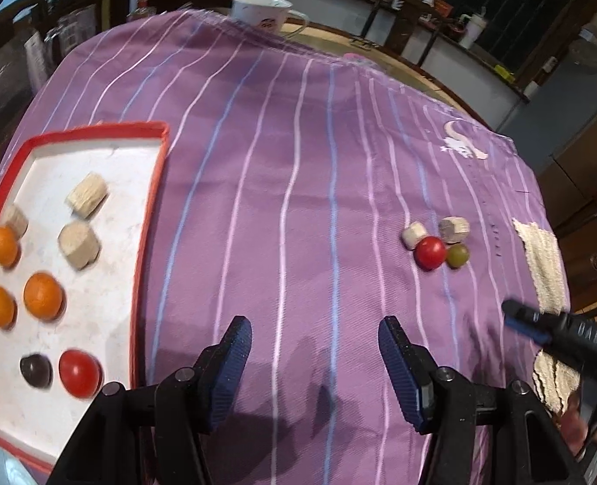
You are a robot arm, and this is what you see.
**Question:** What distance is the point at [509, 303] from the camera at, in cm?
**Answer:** approx. 18.1 cm

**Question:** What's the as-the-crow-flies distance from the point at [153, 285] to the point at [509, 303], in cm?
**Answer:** approx. 29.7 cm

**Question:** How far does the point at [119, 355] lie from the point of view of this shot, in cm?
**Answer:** approx. 14.3 cm

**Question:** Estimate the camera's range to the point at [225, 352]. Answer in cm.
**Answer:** approx. 8.8 cm

